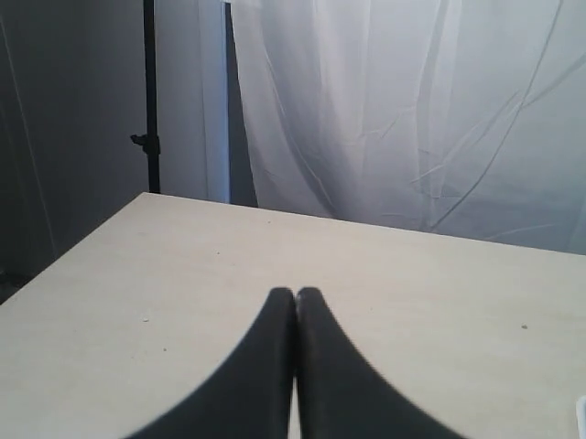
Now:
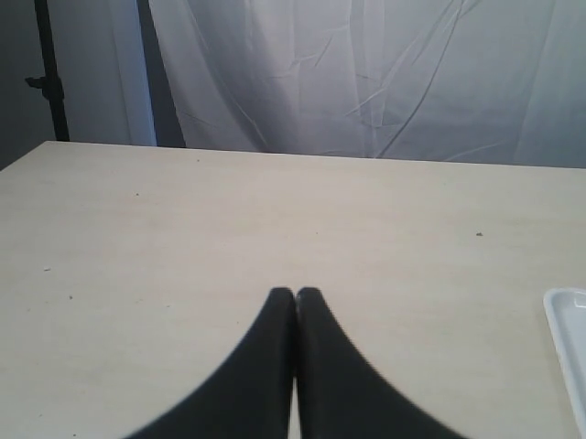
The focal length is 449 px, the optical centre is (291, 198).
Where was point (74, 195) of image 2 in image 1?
[166, 249]
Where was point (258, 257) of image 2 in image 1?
hidden
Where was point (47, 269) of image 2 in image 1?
[145, 320]
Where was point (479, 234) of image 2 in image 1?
[524, 327]
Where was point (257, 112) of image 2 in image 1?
[323, 173]
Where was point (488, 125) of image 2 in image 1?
[546, 207]
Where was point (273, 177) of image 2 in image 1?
[334, 246]
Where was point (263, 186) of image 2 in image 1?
[325, 254]
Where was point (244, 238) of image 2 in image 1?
hidden
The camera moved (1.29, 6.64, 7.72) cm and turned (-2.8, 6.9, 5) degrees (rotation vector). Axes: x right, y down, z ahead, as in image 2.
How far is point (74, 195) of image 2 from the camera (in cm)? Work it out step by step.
In image 1: (166, 249)
Lens distortion: small
Without the rotation = (166, 249) rotated by (2.8, -6.9, -5) degrees = (111, 242)
Parallax in y = 242 - 195 = 47 px
Pixels from centre = 242 - 198 = 44 px
Depth = (focal length · move down - pixels from centre · move ahead) / parallax = (449 · 6.64 - 44 · 7.72) / 47 = (2981.36 - 339.68) / 47 = 2641.68 / 47 = 56.2 cm
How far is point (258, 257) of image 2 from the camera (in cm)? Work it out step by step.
In image 1: hidden, so can't triangulate
Estimated depth ≈ 46.5 cm
